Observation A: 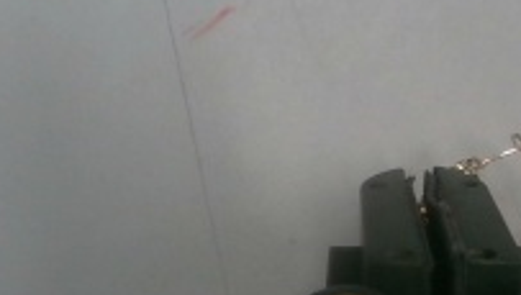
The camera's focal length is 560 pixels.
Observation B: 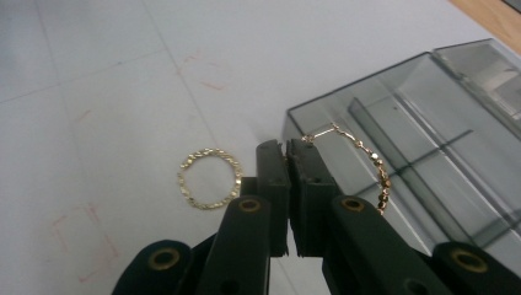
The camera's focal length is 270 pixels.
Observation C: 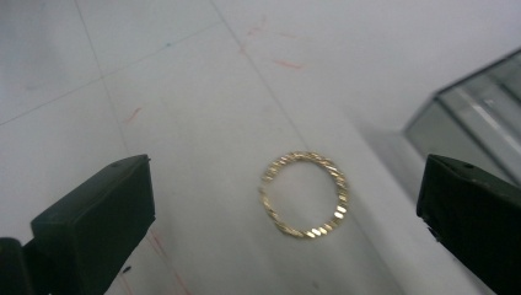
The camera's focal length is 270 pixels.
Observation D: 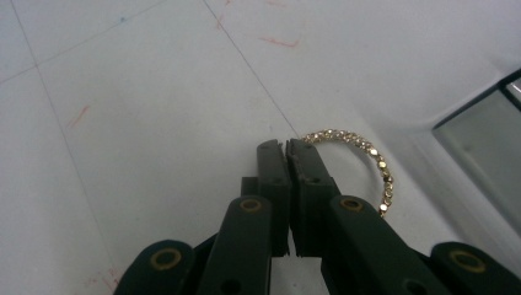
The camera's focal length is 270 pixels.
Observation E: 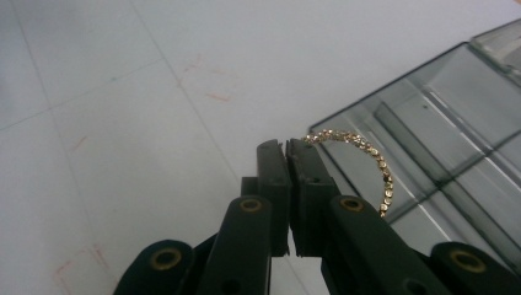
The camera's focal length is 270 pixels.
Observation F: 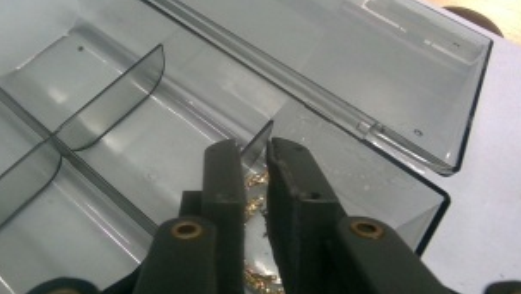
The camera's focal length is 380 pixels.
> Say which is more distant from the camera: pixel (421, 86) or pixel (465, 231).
Farther: pixel (421, 86)
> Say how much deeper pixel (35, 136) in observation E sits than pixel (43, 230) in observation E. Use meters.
Just about 0.025 metres.
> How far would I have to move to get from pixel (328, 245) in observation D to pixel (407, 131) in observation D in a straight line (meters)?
Approximately 0.070 metres.
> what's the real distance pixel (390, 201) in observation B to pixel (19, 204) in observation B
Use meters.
It's about 0.248 metres.
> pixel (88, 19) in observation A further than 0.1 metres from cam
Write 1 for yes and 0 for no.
1
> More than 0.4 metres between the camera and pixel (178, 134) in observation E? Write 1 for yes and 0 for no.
0
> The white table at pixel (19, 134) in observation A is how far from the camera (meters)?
Roughly 0.139 metres.
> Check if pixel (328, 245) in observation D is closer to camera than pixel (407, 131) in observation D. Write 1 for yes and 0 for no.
1
